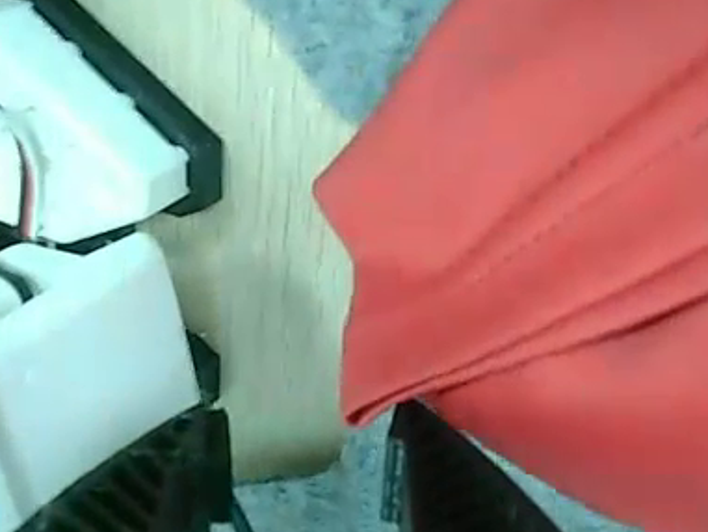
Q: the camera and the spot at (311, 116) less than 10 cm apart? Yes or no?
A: No.
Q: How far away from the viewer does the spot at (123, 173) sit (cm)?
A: 15.2 cm.
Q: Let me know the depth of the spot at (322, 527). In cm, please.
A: 18.8 cm.
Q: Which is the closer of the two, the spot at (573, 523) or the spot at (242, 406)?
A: The spot at (573, 523).
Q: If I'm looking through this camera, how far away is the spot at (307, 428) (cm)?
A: 18.2 cm.
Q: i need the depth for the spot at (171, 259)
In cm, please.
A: 18.0 cm.
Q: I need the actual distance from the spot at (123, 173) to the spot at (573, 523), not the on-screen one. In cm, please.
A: 10.5 cm.
